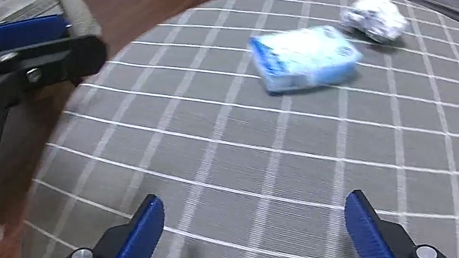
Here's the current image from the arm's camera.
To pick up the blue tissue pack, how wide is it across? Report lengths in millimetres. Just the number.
79
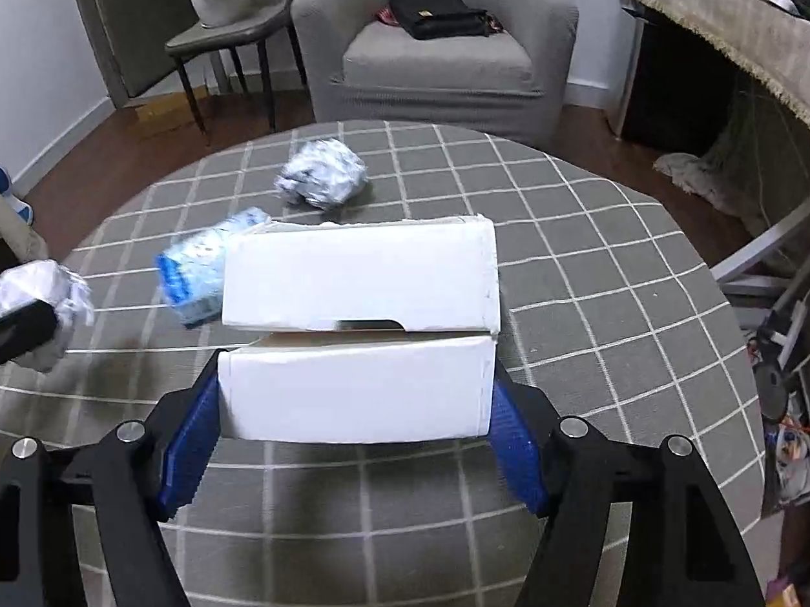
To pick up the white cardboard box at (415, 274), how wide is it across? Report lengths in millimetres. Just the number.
27
